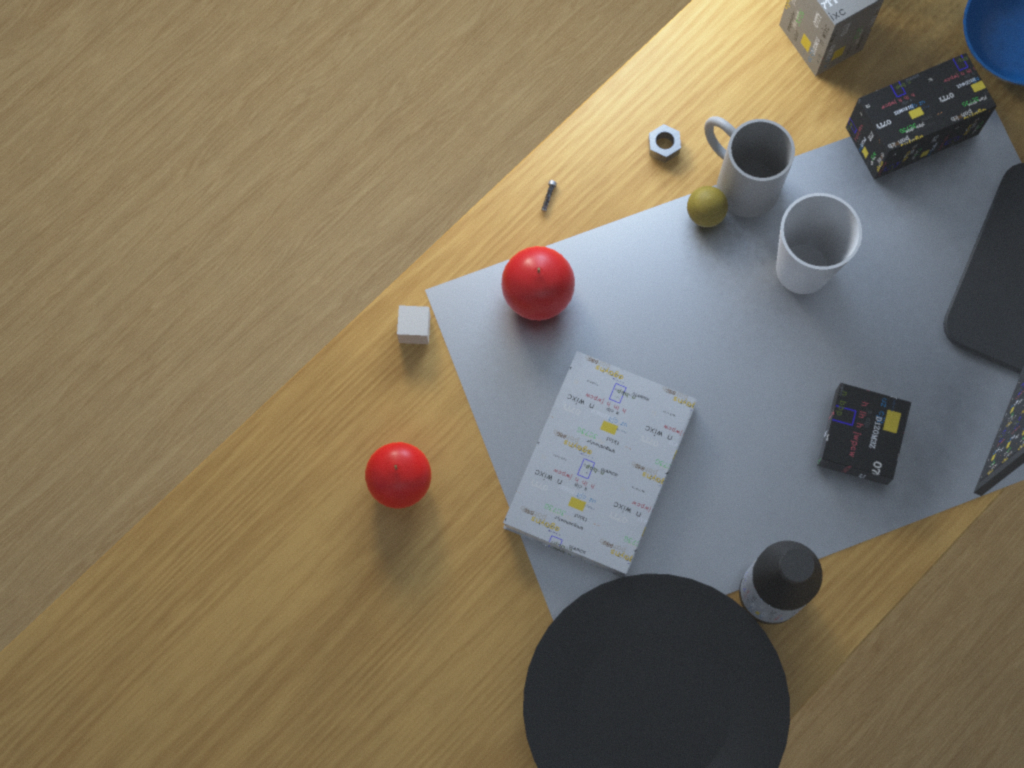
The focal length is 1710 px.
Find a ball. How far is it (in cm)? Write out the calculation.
Pixel: (707, 206)
Edges: (687, 206), (727, 206)
Size in pixels = 727 - 687 = 40 px
True size ≈ 4.1 cm
Distance = focal length · true size / size in pixels = 1710 · 4.1 / 40 = 175.3 cm
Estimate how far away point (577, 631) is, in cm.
167.2
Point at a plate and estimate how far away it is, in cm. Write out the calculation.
Pixel: (656, 681)
Edges: (528, 670), (783, 670)
Size in pixels = 783 - 528 = 255 px
True size ≈ 24.6 cm
Distance = focal length · true size / size in pixels = 1710 · 24.6 / 255 = 165.0 cm
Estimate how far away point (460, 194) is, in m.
2.634
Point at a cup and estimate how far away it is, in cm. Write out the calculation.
Pixel: (816, 241)
Edges: (777, 275), (848, 204)
Size in pixels = √((848 - 777)² + (275 - 204)²) = 100 px
True size ≈ 10.3 cm
Distance = focal length · true size / size in pixels = 1710 · 10.3 / 100 = 176.1 cm
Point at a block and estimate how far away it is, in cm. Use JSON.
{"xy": [413, 324], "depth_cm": 173.9}
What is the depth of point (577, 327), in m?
1.769
